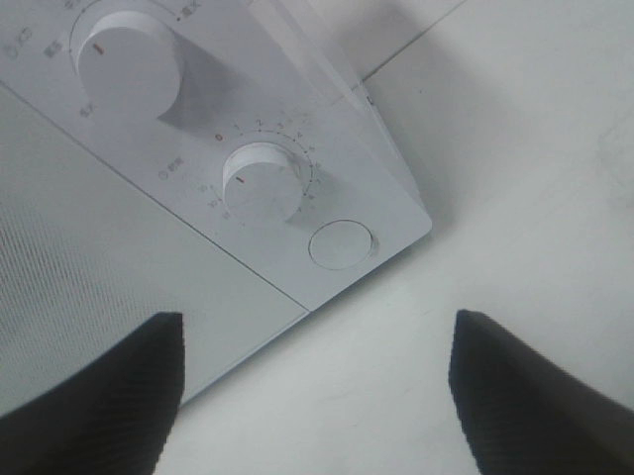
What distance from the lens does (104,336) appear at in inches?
11.16

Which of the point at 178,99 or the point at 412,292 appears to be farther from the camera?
the point at 412,292

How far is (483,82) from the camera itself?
0.336m

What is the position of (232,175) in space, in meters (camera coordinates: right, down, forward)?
(-0.037, -0.019, 0.218)

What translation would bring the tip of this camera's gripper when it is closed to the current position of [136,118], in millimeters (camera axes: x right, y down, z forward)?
(-72, -71, 79)

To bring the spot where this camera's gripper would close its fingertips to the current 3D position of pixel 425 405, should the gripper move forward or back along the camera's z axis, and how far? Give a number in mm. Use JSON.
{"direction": "forward", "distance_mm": 102}

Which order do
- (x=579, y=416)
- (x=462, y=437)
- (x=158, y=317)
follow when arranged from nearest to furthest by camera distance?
(x=579, y=416), (x=158, y=317), (x=462, y=437)

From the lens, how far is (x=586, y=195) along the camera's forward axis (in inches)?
9.12

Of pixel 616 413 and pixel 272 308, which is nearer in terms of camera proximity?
pixel 616 413

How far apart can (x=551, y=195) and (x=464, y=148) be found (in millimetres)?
75

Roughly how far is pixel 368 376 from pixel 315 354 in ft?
0.143

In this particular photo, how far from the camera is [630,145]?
233mm

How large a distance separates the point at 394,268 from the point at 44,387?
0.218 metres

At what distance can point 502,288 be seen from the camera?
0.232 meters

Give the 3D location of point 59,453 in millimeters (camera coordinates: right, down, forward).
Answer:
(-33, 30, 64)

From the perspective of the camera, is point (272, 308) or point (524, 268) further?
point (272, 308)

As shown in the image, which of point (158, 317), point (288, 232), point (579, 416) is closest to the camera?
point (579, 416)

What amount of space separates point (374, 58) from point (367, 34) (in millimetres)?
52

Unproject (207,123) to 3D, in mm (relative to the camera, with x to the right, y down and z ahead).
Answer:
(-47, -41, 215)

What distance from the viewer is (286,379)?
0.290 meters

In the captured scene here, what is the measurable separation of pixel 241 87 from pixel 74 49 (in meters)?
0.064

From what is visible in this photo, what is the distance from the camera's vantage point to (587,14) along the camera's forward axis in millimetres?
312

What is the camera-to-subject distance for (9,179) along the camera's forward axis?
0.221 meters

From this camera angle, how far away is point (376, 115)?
0.365 metres

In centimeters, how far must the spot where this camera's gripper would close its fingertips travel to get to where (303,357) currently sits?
18.0

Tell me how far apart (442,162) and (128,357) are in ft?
0.849

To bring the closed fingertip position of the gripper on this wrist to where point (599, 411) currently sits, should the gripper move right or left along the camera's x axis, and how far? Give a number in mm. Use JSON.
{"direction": "right", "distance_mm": 43}
